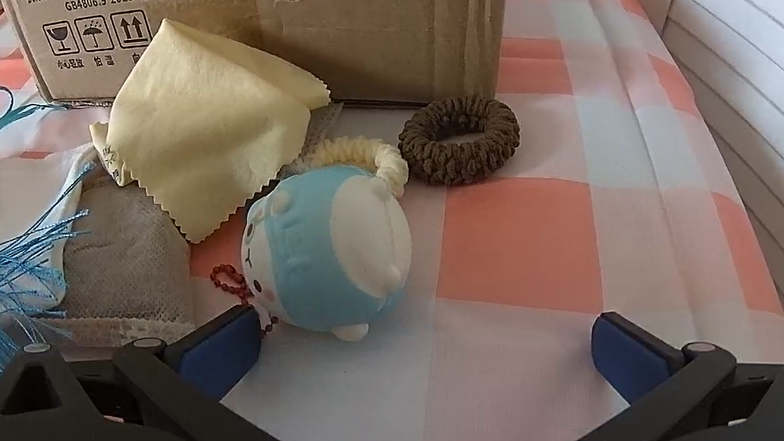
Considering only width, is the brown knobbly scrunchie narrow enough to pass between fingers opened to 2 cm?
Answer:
no
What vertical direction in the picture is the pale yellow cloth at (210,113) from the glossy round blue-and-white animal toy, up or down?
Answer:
up
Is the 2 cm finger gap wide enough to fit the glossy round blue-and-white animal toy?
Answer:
no
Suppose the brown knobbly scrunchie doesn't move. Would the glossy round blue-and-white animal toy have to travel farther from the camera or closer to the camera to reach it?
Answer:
farther
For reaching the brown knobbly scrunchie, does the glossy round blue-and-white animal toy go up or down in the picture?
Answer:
up
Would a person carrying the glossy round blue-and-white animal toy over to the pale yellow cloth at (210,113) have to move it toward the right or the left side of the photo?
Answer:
left
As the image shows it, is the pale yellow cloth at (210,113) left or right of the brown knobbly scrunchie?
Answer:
left
